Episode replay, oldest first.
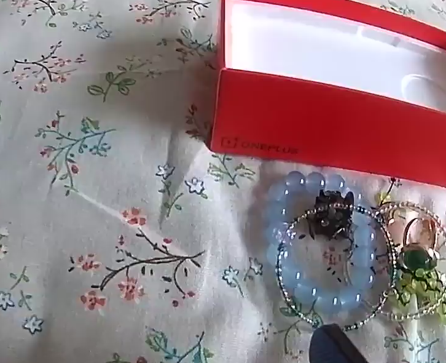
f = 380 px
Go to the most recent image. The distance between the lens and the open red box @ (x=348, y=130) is 18.3 cm.
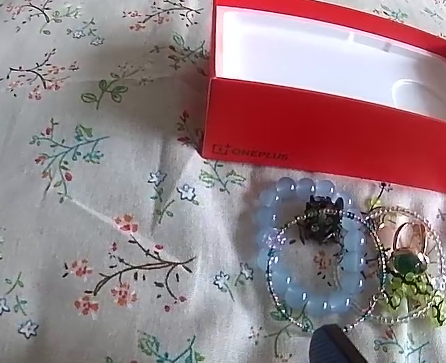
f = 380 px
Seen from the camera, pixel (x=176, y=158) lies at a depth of 20.0 cm.
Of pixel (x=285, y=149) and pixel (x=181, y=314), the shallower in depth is pixel (x=181, y=314).
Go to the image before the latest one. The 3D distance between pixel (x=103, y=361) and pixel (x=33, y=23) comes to 24.9 cm.
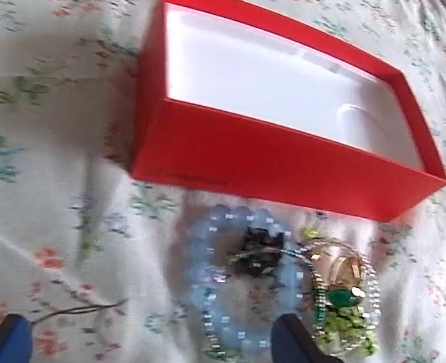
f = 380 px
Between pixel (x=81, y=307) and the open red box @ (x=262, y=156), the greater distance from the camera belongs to the open red box @ (x=262, y=156).
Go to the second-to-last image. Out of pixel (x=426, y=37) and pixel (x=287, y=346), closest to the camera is pixel (x=287, y=346).
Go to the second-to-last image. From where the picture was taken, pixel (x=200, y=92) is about 22.7 cm away.
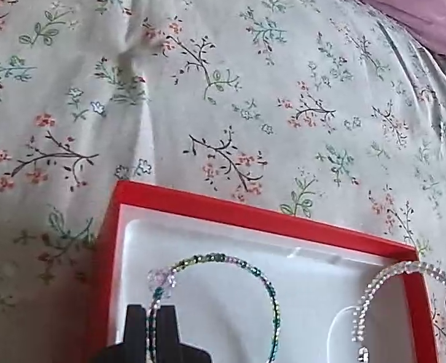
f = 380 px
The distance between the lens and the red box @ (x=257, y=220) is 16.8 cm.
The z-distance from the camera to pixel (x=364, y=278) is 19.8 cm.
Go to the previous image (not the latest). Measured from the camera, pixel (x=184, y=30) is 19.0 cm away.
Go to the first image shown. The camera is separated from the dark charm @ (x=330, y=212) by 18.6 cm.
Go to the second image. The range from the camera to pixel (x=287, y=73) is 20.1 cm.
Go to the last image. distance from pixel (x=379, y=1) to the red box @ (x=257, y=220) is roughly 56.6 cm
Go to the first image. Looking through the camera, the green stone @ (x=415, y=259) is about 17.6 cm away.
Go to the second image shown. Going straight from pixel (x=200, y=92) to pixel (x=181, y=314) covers 13.2 cm.
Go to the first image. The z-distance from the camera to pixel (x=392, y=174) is 20.8 cm.
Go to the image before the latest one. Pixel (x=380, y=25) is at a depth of 37.9 cm.
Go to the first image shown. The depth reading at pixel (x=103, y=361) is 13.8 cm.
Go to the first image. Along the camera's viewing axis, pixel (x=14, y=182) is 17.9 cm out.
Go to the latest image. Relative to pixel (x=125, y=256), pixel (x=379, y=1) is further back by 41.3 cm.
